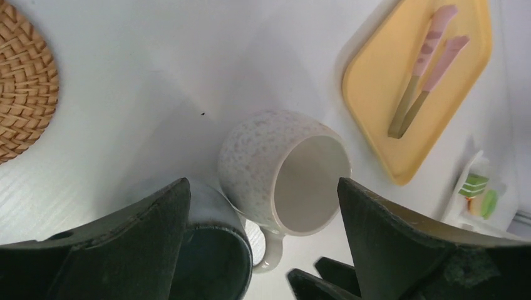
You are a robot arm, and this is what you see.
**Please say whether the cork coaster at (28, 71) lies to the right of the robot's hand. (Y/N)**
N

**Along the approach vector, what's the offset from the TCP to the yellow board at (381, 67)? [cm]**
20.3 cm

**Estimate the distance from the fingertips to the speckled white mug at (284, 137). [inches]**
1.5 in

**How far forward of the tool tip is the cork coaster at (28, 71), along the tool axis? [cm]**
5.3 cm

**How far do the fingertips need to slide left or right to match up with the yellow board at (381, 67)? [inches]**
5.5 in right

